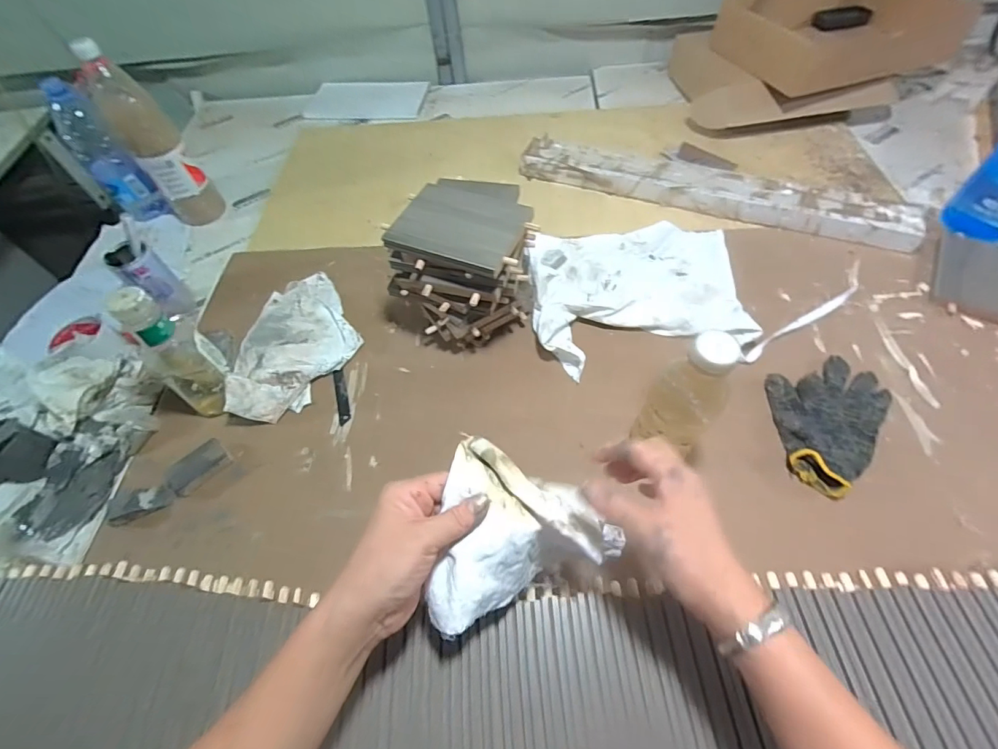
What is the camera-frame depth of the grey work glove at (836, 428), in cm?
56.6
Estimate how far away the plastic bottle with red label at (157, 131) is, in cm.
81.7
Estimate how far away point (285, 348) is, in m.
0.659
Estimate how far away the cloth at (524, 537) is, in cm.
34.8
